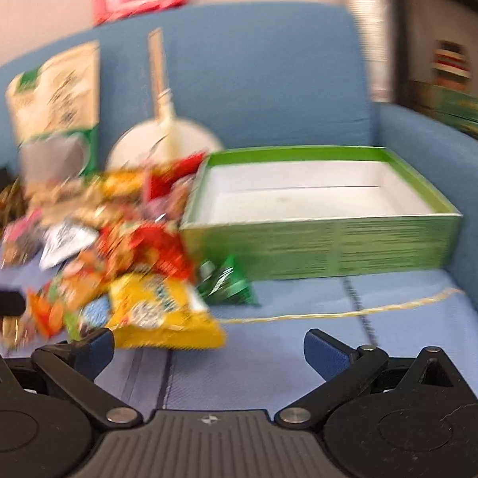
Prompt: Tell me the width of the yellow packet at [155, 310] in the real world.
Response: 7.5 cm.

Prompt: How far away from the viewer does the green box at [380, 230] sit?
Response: 23.7 cm.

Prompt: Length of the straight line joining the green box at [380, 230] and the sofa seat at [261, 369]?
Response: 16.2 cm.

